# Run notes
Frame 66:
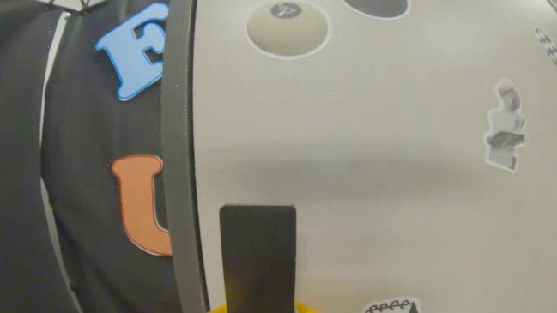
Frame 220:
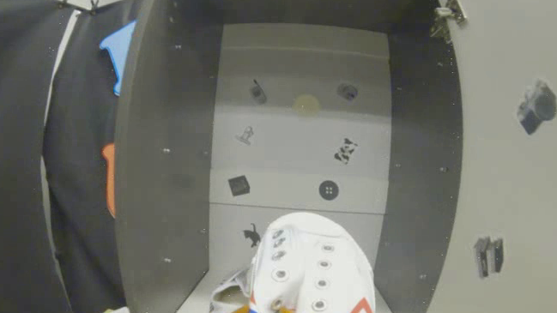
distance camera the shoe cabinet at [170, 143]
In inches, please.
about 14.0 inches
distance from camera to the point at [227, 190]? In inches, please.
about 20.3 inches
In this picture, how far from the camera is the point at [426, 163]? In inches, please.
about 13.7 inches
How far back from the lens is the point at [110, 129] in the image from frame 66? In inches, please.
about 29.8 inches
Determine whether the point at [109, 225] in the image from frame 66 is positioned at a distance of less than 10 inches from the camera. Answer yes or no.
no
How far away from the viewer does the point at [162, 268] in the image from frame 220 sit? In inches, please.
about 12.5 inches
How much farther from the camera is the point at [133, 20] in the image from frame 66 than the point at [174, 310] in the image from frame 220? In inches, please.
17.6 inches
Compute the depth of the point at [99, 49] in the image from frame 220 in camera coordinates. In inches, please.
about 30.3 inches
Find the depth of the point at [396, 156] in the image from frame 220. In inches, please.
about 18.2 inches
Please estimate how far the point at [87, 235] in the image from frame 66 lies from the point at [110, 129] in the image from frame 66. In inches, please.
about 16.0 inches
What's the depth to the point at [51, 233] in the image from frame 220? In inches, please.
about 27.2 inches
